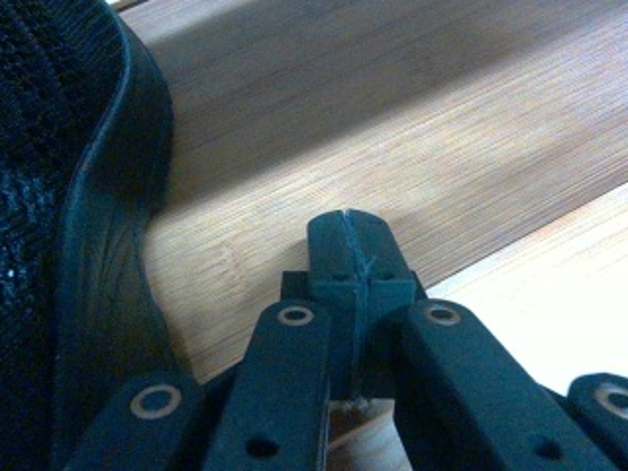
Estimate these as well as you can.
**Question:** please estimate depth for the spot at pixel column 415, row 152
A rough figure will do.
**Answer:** 0.13 m

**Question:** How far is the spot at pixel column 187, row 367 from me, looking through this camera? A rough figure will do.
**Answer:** 0.10 m

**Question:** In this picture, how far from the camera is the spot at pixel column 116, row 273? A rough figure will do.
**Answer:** 0.09 m

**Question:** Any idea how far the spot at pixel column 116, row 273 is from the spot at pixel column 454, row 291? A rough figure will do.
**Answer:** 0.08 m

